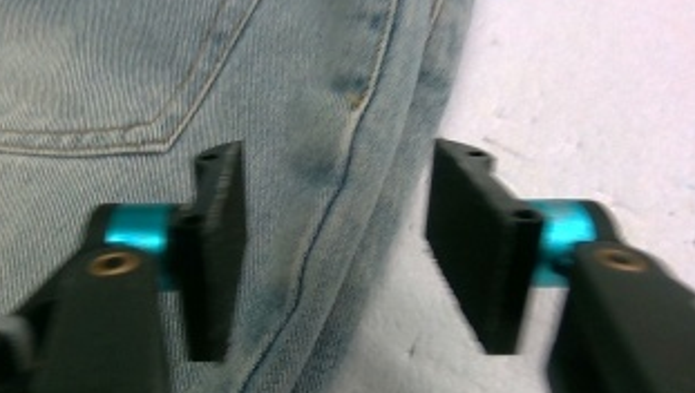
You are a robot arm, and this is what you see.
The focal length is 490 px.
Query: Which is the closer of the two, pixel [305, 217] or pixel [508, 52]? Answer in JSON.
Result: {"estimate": "pixel [305, 217]"}
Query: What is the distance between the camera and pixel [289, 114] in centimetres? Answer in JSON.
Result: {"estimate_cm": 14.5}
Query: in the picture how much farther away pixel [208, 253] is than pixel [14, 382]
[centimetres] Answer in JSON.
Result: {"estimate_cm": 2.2}
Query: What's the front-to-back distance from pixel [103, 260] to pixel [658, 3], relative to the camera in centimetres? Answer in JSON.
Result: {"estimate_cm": 11.1}
